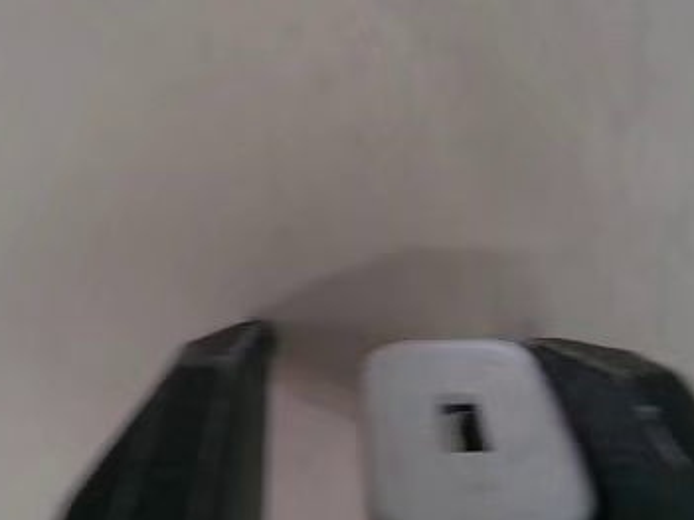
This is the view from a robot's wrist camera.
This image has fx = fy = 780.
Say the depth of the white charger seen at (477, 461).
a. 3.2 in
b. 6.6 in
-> a
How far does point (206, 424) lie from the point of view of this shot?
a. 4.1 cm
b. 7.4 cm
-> b
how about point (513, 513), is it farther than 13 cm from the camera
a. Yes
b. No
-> b
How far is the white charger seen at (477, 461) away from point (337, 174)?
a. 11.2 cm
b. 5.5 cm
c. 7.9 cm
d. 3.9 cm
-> d
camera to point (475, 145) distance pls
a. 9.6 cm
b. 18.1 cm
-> a
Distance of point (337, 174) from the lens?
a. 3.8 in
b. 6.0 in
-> a
